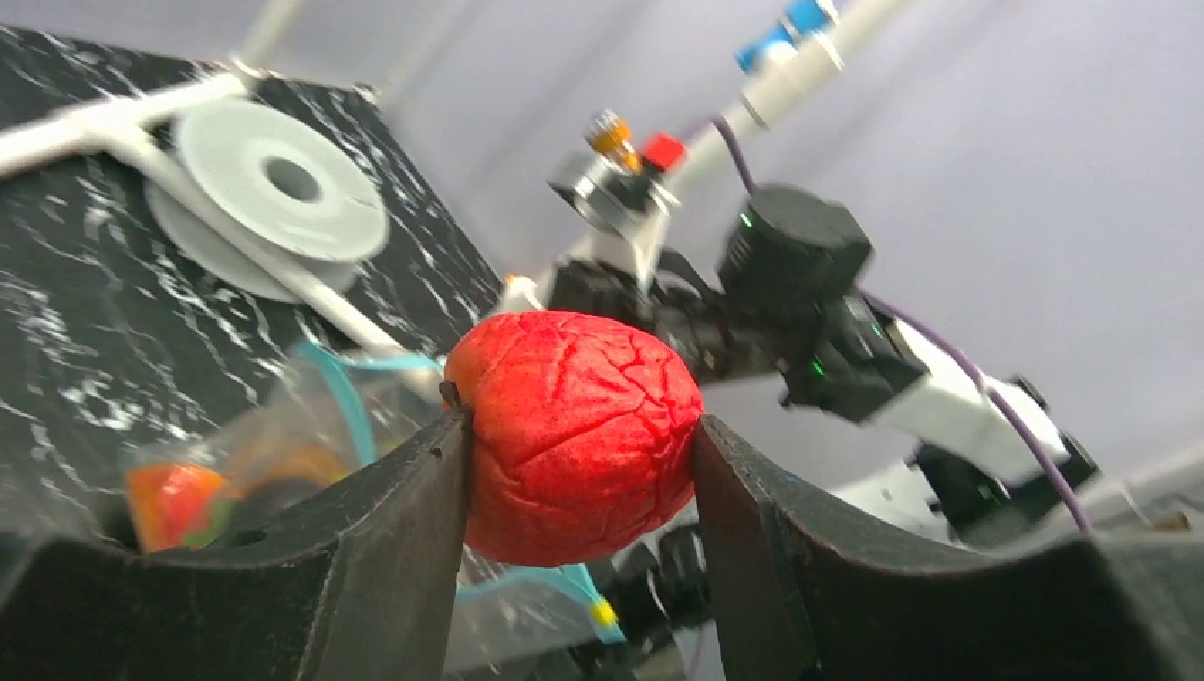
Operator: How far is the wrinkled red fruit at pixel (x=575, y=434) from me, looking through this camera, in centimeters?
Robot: I'd say 12.7 centimeters.
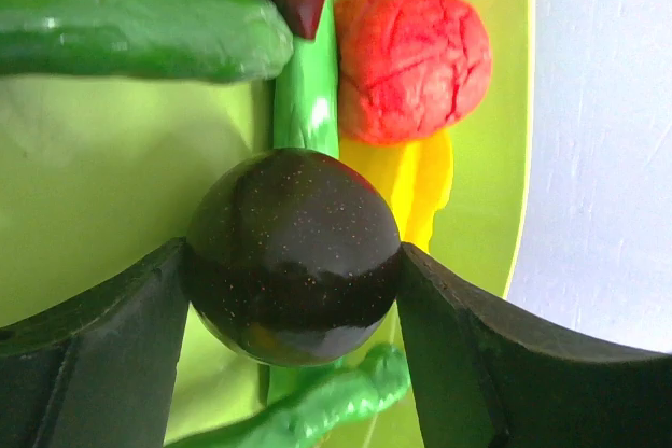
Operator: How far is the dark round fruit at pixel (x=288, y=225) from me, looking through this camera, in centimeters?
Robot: I'd say 11.8 centimeters.
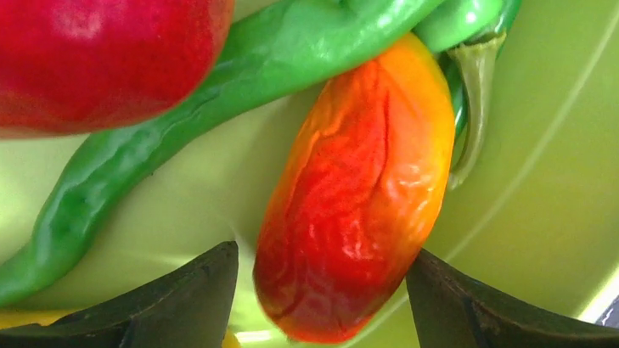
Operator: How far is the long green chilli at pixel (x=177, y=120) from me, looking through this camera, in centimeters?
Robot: I'd say 9.9 centimeters.
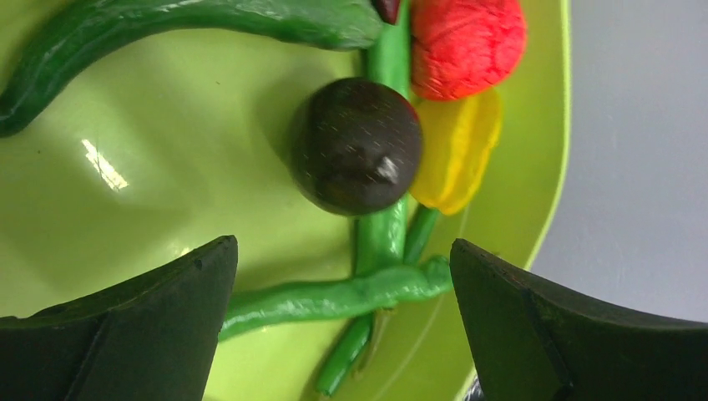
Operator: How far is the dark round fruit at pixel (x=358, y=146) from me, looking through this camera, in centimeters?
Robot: I'd say 14.7 centimeters.
